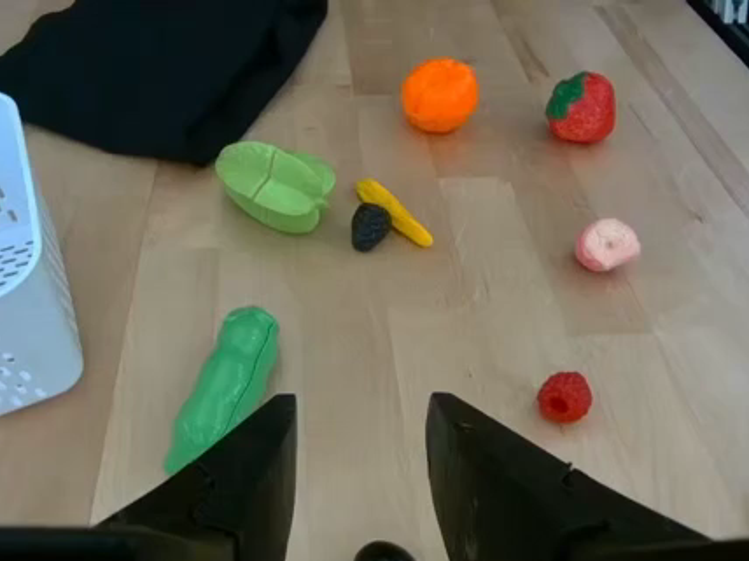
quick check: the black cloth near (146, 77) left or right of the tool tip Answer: Left
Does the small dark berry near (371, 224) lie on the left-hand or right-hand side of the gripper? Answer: Right
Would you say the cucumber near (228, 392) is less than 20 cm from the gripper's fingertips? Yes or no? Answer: Yes
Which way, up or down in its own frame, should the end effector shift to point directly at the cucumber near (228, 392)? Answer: Down
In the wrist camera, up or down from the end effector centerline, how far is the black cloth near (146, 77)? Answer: 8.2 cm up
